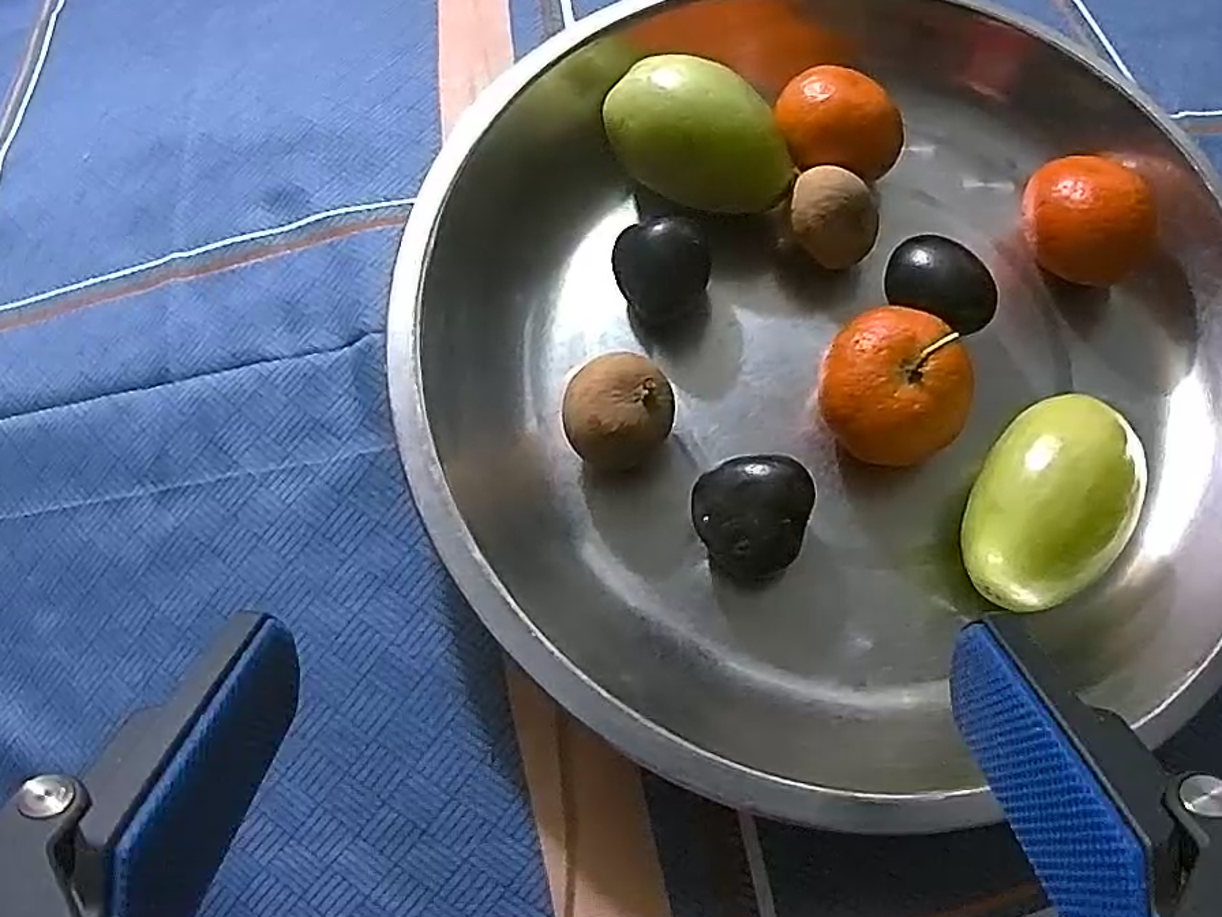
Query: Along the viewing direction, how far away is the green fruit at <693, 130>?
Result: 20.3 centimeters.
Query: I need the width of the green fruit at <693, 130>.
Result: 5.1 centimeters.
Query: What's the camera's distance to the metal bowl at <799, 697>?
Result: 17.1 centimeters.
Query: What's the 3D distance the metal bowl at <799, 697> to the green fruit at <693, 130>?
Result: 13.8 centimeters.
